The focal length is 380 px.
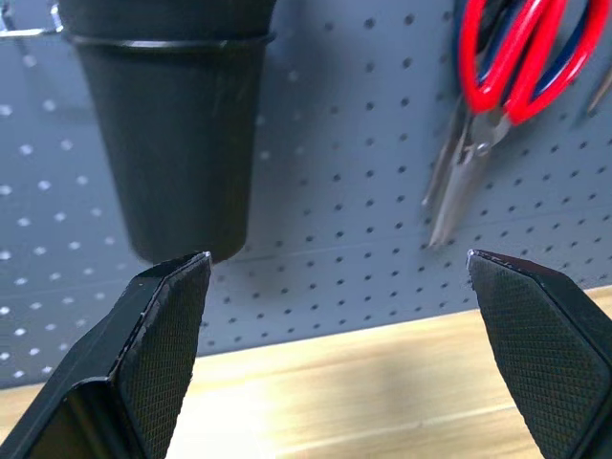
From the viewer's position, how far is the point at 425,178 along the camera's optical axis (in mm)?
272

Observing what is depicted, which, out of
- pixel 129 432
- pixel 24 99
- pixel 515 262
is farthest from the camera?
pixel 24 99

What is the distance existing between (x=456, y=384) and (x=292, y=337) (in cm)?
14.3

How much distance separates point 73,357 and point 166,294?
0.063 ft

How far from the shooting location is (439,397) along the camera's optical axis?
0.938ft

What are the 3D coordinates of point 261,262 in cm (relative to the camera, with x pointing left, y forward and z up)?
(3.4, 30.2, -2.4)

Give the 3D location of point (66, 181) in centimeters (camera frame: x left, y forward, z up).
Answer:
(14.9, 23.5, 3.2)

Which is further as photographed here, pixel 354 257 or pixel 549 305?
pixel 354 257

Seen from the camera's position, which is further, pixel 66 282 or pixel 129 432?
pixel 66 282

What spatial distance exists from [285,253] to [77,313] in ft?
0.566

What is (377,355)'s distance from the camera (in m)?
0.321

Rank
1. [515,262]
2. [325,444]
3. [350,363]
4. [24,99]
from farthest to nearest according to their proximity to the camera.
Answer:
[350,363] > [325,444] > [24,99] > [515,262]

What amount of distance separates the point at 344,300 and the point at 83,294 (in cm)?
21.0

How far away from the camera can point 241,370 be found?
319 mm

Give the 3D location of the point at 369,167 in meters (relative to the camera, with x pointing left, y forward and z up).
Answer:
(-0.046, 0.262, 0.045)

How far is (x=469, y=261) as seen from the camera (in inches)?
4.11

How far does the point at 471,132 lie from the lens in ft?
0.769

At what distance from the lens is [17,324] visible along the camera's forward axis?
0.975ft

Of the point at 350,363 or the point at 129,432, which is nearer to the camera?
the point at 129,432

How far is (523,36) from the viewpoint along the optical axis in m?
0.182

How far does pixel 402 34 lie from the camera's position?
0.705ft

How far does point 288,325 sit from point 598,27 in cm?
29.1

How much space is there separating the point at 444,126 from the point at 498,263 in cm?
18.4
